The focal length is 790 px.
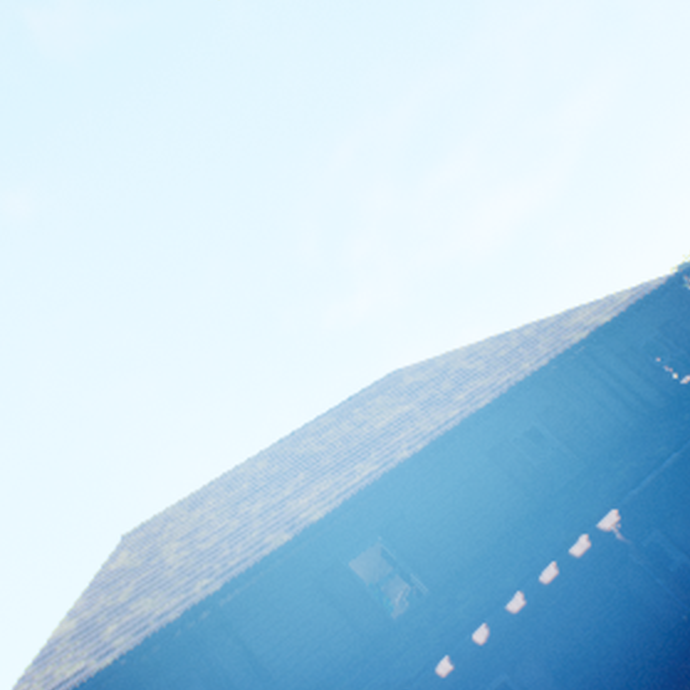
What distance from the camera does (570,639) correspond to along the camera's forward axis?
15.0 meters

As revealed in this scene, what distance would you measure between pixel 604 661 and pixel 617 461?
4.44 metres

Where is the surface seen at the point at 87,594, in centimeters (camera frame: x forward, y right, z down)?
(1695, -568, 559)

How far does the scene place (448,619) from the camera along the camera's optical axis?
14.0m

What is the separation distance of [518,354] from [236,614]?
414 inches

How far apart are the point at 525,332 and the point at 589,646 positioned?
10.1 metres

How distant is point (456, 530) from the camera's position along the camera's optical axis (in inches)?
635

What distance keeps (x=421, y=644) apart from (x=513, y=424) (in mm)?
6275

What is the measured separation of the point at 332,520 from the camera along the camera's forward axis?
15.4 metres

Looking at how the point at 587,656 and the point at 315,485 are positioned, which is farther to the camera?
the point at 315,485

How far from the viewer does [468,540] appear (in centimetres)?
1603

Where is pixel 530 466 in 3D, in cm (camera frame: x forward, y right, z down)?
(1745, 410, 279)

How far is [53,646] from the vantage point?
14.9 meters

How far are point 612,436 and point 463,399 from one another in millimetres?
3522

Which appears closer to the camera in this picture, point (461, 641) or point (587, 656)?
point (461, 641)

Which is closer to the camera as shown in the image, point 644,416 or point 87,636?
point 87,636

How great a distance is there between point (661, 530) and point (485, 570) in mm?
4452

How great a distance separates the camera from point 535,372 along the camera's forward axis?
18.7 m

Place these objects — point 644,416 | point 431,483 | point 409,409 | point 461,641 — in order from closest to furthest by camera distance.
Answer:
point 461,641
point 431,483
point 644,416
point 409,409

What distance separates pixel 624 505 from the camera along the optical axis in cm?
1553

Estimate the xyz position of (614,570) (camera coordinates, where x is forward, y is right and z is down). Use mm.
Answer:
(16064, 5542, 4722)

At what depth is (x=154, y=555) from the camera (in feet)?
57.9

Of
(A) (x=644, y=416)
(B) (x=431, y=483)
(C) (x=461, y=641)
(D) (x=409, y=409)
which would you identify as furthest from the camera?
(D) (x=409, y=409)
